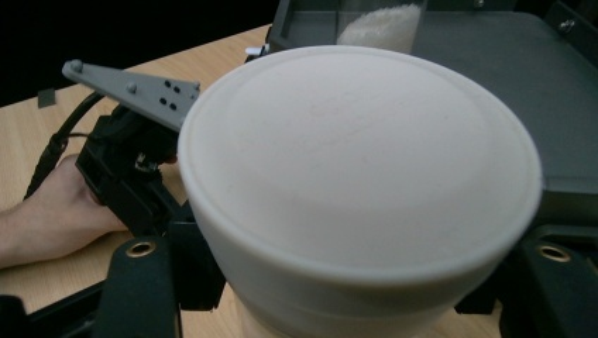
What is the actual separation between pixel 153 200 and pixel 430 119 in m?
0.159

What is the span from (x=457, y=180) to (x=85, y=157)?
19.1 cm

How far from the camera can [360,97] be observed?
0.076 meters

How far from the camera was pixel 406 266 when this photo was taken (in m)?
0.049

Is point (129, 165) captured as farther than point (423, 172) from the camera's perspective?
Yes

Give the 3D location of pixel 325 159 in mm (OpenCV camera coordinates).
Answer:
(5, -2, 63)

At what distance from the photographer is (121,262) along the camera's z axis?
2.66 inches

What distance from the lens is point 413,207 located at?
0.056m

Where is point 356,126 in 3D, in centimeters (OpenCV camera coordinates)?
(1.3, -1.0, 6.9)

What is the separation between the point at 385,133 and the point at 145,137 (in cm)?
15.0

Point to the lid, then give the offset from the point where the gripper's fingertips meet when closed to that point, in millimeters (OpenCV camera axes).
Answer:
(360, 161), offset (4, -8, -49)

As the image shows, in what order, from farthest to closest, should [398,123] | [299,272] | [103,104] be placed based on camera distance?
1. [103,104]
2. [398,123]
3. [299,272]

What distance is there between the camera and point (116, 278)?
2.50 inches

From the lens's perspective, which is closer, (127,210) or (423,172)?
(423,172)

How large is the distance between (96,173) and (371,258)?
0.592 feet

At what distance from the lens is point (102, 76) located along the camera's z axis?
0.154 m

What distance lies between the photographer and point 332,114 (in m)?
0.072

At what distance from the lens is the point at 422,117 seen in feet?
0.234
